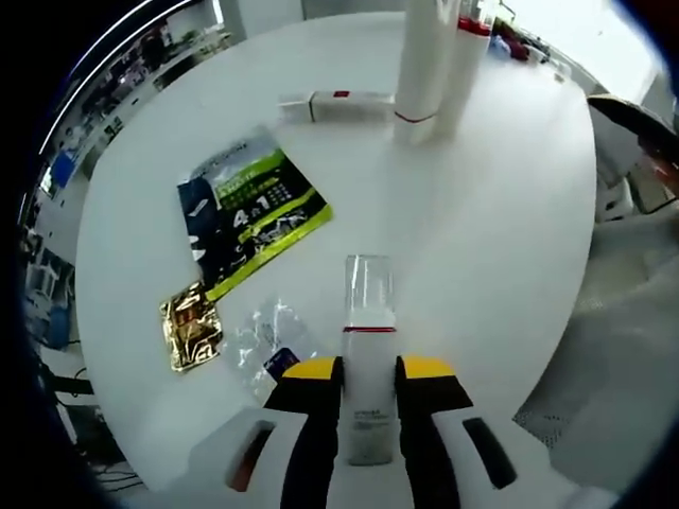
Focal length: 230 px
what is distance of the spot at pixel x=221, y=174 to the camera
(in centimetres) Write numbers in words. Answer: Eighteen centimetres
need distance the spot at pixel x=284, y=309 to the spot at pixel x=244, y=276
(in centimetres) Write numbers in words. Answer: Four centimetres
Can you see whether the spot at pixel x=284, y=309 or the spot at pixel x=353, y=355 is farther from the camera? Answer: The spot at pixel x=284, y=309
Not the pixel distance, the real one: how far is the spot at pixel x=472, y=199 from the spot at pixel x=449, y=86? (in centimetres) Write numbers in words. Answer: Eleven centimetres
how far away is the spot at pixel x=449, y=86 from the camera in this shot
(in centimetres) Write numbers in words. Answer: Fourteen centimetres
